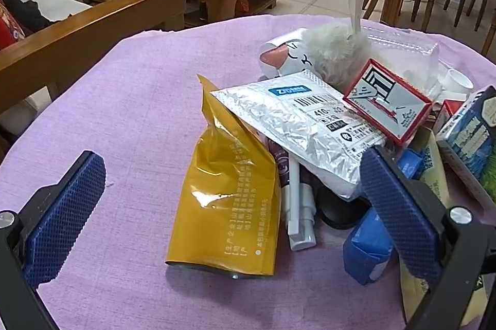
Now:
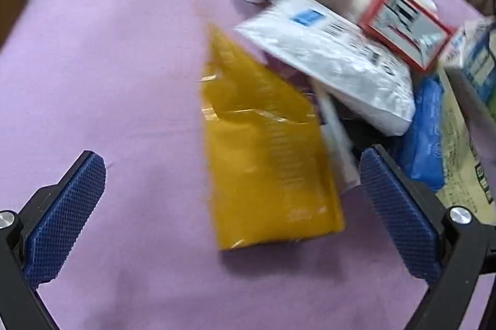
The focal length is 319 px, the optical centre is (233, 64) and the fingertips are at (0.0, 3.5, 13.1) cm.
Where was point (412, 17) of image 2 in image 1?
[389, 89]
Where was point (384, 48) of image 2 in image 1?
[361, 119]
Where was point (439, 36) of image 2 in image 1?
[417, 106]
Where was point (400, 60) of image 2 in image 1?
[374, 131]
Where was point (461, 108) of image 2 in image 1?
[448, 182]
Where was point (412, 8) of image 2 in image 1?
[389, 80]
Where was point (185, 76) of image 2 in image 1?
[193, 136]
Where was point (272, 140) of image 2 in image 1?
[237, 189]
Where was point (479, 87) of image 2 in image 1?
[469, 159]
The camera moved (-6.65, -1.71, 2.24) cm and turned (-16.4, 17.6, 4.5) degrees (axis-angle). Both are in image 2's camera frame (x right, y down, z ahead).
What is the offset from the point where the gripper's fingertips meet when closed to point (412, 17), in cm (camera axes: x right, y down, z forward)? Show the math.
Same point in image 1: (389, 89)
Lens distortion: too large to triangulate
Depth by eye ≈ 14.1 cm
Right of the camera ≈ 9.0 cm
Down from the camera ≈ -2.3 cm
Offset = (right, down, depth) − fingertips = (9.0, -2.3, 14.1) − (0.0, 3.5, 13.1) = (9.0, -5.8, 1.0) cm
Between the fingers? no
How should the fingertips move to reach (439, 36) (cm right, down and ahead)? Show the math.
Same point in image 1: (417, 106)
Lens distortion: too large to triangulate
Depth by eye ≈ 14.0 cm
Right of the camera ≈ 10.6 cm
Down from the camera ≈ -1.5 cm
Offset = (right, down, depth) − fingertips = (10.6, -1.5, 14.0) − (0.0, 3.5, 13.1) = (10.6, -5.0, 0.9) cm
Between the fingers? no
